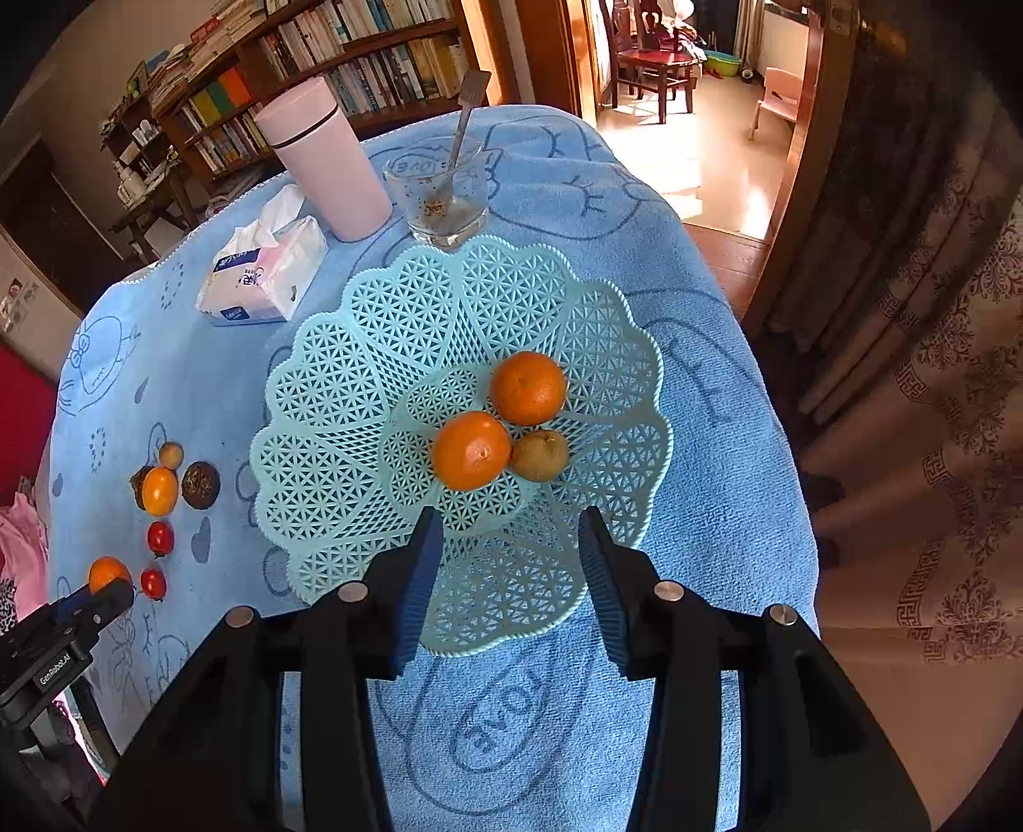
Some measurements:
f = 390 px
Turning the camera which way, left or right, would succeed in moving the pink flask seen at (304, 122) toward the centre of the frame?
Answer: left
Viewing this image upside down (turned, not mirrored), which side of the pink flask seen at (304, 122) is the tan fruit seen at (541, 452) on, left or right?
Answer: left
